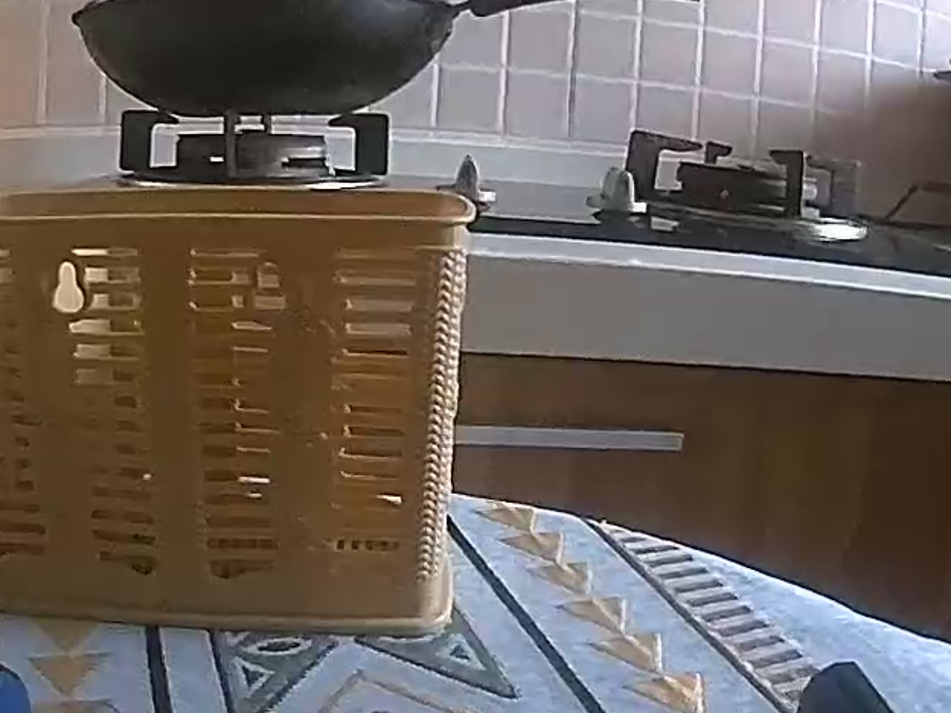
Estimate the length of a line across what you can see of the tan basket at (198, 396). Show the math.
True span ~ 16.2 cm
Edge pixels: (189, 624), (196, 187)
Apparent span = sqrt((196 - 189)**2 + (624 - 187)**2) = 437 px
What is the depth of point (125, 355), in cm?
29.2
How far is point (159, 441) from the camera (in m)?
0.303
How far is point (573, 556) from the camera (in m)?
0.387
